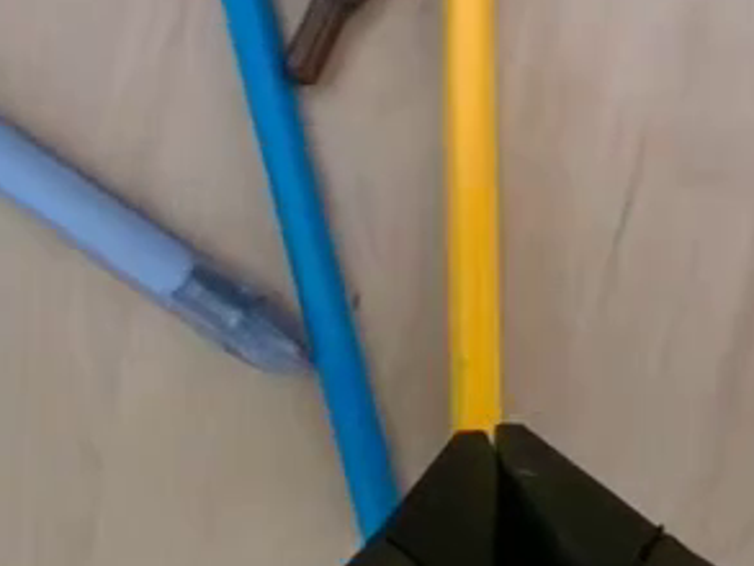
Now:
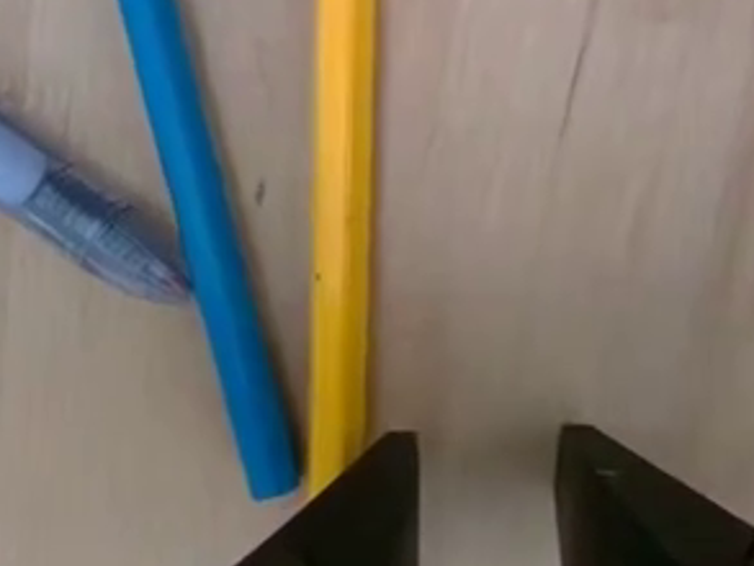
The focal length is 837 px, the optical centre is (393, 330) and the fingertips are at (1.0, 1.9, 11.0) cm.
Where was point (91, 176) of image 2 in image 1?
[229, 272]
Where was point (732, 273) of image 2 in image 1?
[739, 388]
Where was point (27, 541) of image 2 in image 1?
out of view
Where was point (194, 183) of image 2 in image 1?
[320, 282]
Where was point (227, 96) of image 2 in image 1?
[339, 218]
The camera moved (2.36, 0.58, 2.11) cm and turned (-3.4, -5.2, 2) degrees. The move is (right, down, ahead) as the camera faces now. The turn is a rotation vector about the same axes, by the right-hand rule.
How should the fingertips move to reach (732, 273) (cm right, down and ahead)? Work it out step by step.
In image 1: (739, 388)
Lens distortion: small
Without the rotation = (739, 388) rotated by (3.4, 5.2, -2) degrees = (832, 326)
Parallax in x = 832 − 732 = 100 px
Pixels from centre = 832 − 393 = 439 px
Depth = (focal length × move right − pixels from centre × move ahead) / parallax = (837 × 2.36 − 439 × 2.11) / 100 = (1975.32 − 926.29) / 100 = 1049.03 / 100 = 10.5 cm
Right of the camera = (x − centre x) × depth / focal length = (732 − 393) × 10.5 / 837 = 4.3 cm
Down from the camera = (y − centre y) × depth / focal length = (273 − 330) × 10.5 / 837 = -0.7 cm
From the fingertips = (right, down, depth) − fingertips = (4.3, -0.7, 10.5) − (1.0, 1.9, 11.0) = (3.3, -2.6, -0.5) cm
Between the fingers? no
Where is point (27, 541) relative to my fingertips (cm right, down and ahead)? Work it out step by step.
In image 1: out of view, so can't triangulate
Depth by eye ≈ 12.3 cm
Right of the camera = (x − centre x) × depth / focal length = (27 − 393) × 12.3 / 837 = -5.4 cm
Down from the camera = (y − centre y) × depth / focal length = (541 − 330) × 12.3 / 837 = 3.1 cm
From the fingertips = (right, down, depth) − fingertips = (-5.4, 3.1, 12.3) − (1.0, 1.9, 11.0) = (-6.4, 1.2, 1.3) cm
Between the fingers? no
